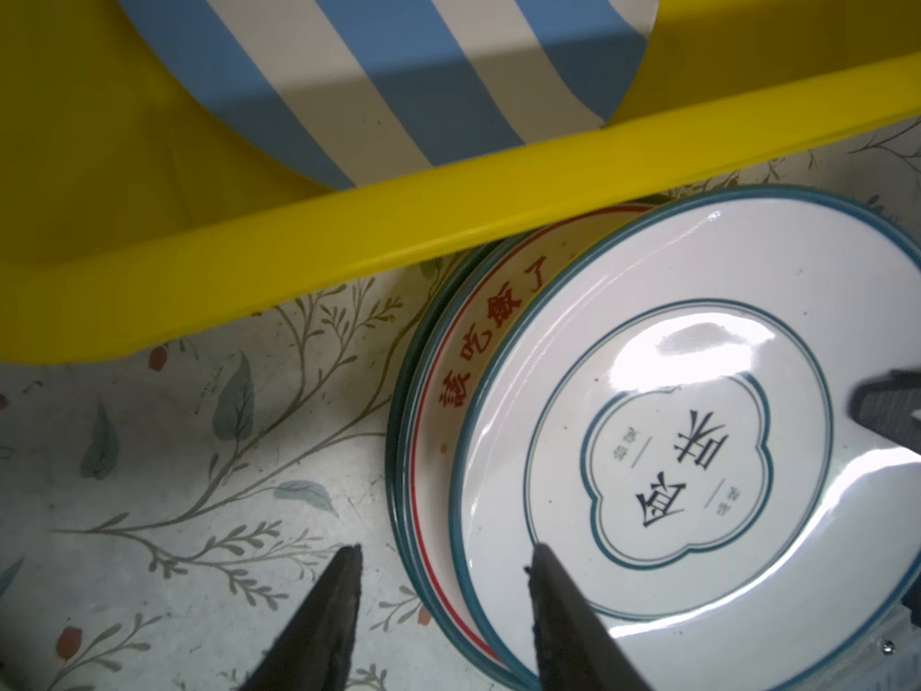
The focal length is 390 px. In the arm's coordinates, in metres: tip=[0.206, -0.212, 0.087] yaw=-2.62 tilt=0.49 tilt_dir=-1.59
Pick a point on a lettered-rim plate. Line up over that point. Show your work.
Lettered-rim plate: at (463, 353)
Spot straight below the gripper: (405, 495)
Gap right in the image: about 0.023 m
Gap up in the image: about 0.046 m
Image right, in the arm's axes = (cos(yaw), sin(yaw)) = (cos(-2.62), sin(-2.62)) = (-0.867, -0.498)
Image up, in the arm's axes = (-sin(yaw), cos(yaw)) = (0.498, -0.867)
Move = gap right * image right + gap up * image up = 0.023 * (-0.867, -0.498) + 0.046 * (0.498, -0.867) = (0.003, -0.051) m
New position = tip + move = (0.206, -0.212) + (0.003, -0.051) = (0.209, -0.263) m
Distance to move = sqrt(0.003^2 + (-0.051)^2) = 0.051 m
Lined up before the move (within 0.02 m)? 0.051 >= 0.02, so no
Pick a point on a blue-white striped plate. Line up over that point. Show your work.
Blue-white striped plate: at (385, 78)
Spot straight below the gripper: (405, 495)
Gap right in the image: about -0.005 m
Gap up in the image: about 0.134 m
Image right, in the arm's axes = (cos(yaw), sin(yaw)) = (cos(-2.62), sin(-2.62)) = (-0.867, -0.498)
Image up, in the arm's axes = (-sin(yaw), cos(yaw)) = (0.498, -0.867)
Move = gap right * image right + gap up * image up = -0.005 * (-0.867, -0.498) + 0.134 * (0.498, -0.867) = (0.071, -0.114) m
New position = tip + move = (0.206, -0.212) + (0.071, -0.114) = (0.277, -0.326) m
Distance to move = sqrt(0.071^2 + (-0.114)^2) = 0.134 m
Lined up before the move (within 0.02 m)? 0.134 >= 0.02, so no
